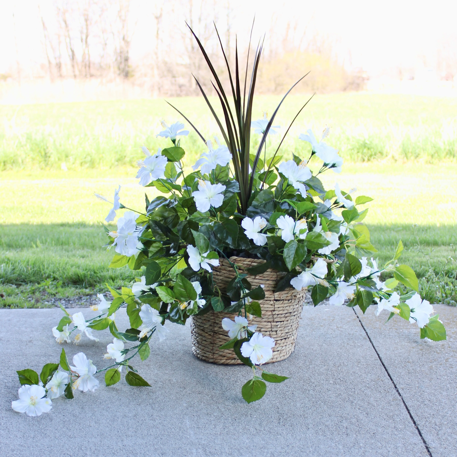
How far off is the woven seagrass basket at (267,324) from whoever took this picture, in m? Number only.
1.748

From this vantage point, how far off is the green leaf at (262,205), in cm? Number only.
171.2

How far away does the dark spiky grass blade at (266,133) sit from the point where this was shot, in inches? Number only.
70.7

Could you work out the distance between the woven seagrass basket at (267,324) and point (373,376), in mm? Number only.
291

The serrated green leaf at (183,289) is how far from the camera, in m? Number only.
1.608

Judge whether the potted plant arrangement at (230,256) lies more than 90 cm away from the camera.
Yes

